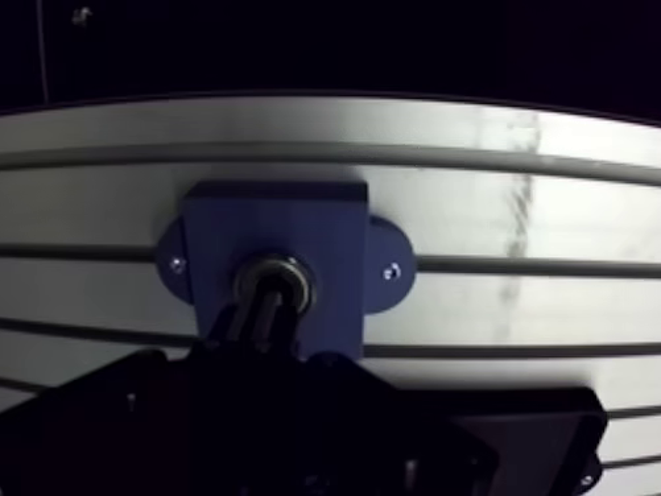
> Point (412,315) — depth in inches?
Approximately 9.4 inches.
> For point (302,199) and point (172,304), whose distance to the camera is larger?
Point (172,304), I'd say.
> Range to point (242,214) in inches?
I'd say 7.8 inches.
